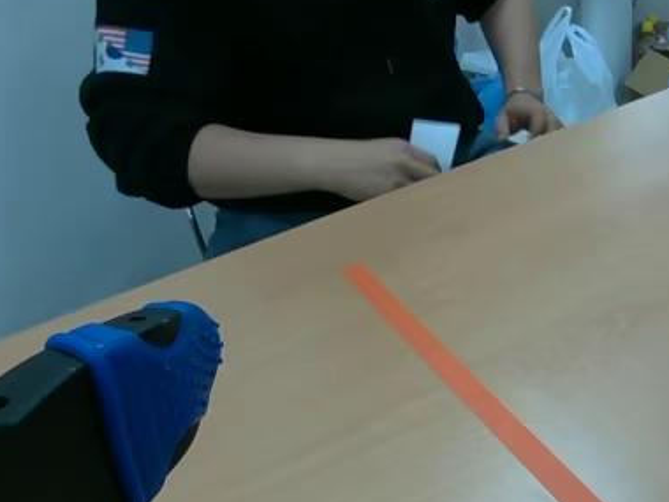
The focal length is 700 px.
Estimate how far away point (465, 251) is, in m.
0.611
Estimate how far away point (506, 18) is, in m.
1.044
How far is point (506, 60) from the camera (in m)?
1.059
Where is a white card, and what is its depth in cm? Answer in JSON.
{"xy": [439, 136], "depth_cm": 85.7}
